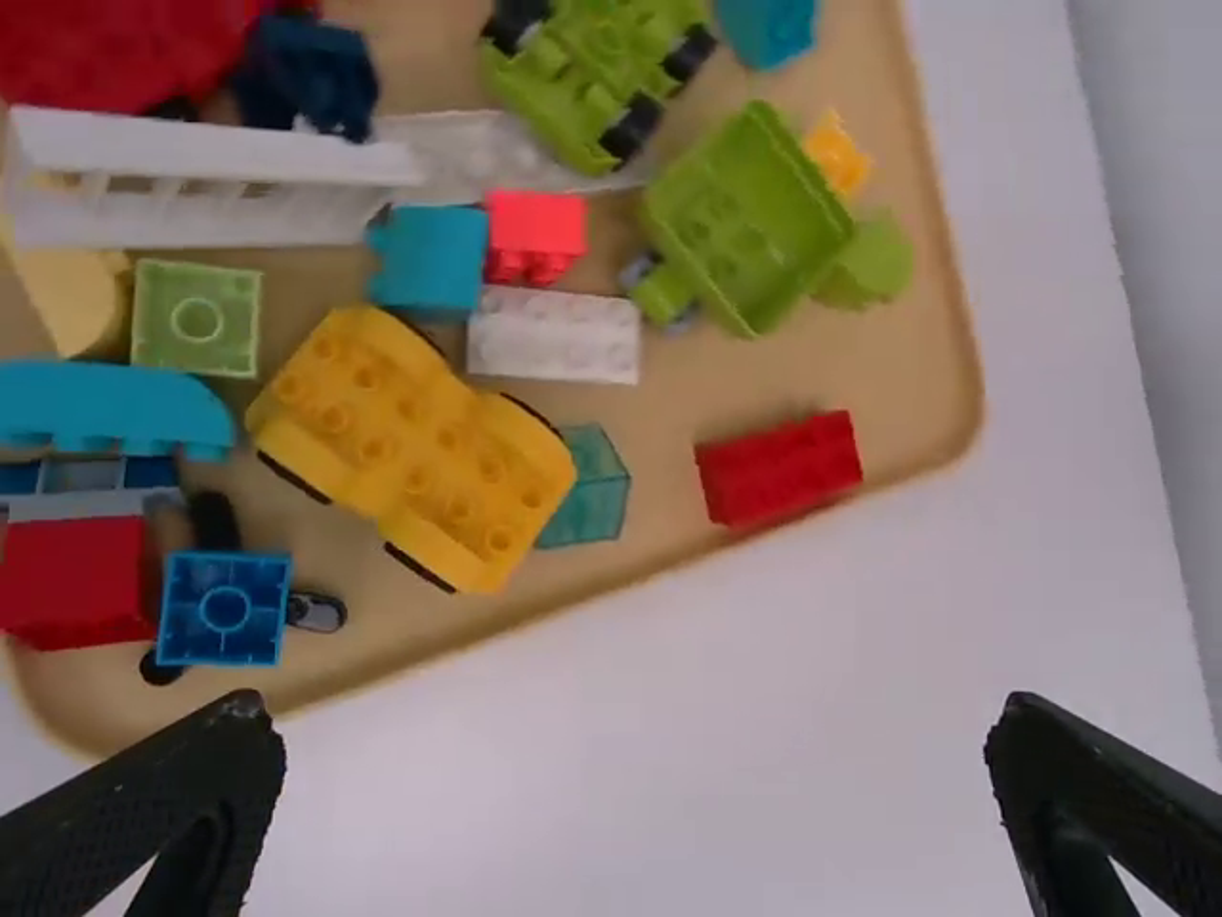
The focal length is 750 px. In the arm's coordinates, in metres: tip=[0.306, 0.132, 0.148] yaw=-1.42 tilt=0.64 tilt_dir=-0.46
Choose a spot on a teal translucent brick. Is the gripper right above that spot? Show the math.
Teal translucent brick: pixel (590, 488)
Where the gripper would land: (429, 591)
Error right in the picture ≈ 0.052 m
Error up in the picture ≈ 0.035 m
Picture right, in the arm's axes = (cos(yaw), sin(yaw)) = (cos(-1.42), sin(-1.42)) = (0.150, -0.989)
Picture up, in the arm's axes = (-sin(yaw), cos(yaw)) = (0.989, 0.150)
Move = error right × picture right + error up × picture up = 0.052 × (0.150, -0.989) + 0.035 × (0.989, 0.150) = (0.042, -0.046) m
New position = tip + move = (0.306, 0.132) + (0.042, -0.046) = (0.348, 0.086) m
Length of the move = √(0.042² + (-0.046)²) = 0.062 m
Lined up (within 0.02 m)? 0.062 ≥ 0.02, so no
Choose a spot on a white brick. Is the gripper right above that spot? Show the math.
White brick: pixel (554, 337)
Where the gripper would land: (429, 591)
Error right in the picture ≈ 0.042 m
Error up in the picture ≈ 0.089 m
Picture right, in the arm's axes = (cos(yaw), sin(yaw)) = (cos(-1.42), sin(-1.42)) = (0.150, -0.989)
Picture up, in the arm's axes = (-sin(yaw), cos(yaw)) = (0.989, 0.150)
Move = error right × picture right + error up × picture up = 0.042 × (0.150, -0.989) + 0.089 × (0.989, 0.150) = (0.094, -0.028) m
New position = tip + move = (0.306, 0.132) + (0.094, -0.028) = (0.400, 0.104) m
Length of the move = √(0.094² + (-0.028)²) = 0.098 m
Lined up (within 0.02 m)? 0.098 ≥ 0.02, so no
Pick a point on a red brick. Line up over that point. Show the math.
Red brick: pixel (778, 469)
Where the gripper would land: (429, 591)
Error right in the picture ≈ 0.129 m
Error up in the picture ≈ 0.042 m
Picture right, in the arm's axes = (cos(yaw), sin(yaw)) = (cos(-1.42), sin(-1.42)) = (0.150, -0.989)
Picture up, in the arm's axes = (-sin(yaw), cos(yaw)) = (0.989, 0.150)
Move = error right × picture right + error up × picture up = 0.129 × (0.150, -0.989) + 0.042 × (0.989, 0.150) = (0.061, -0.121) m
New position = tip + move = (0.306, 0.132) + (0.061, -0.121) = (0.367, 0.011) m
Length of the move = √(0.061² + (-0.121)²) = 0.136 m
Lined up before the move (within 0.02 m)? 0.136 ≥ 0.02, so no
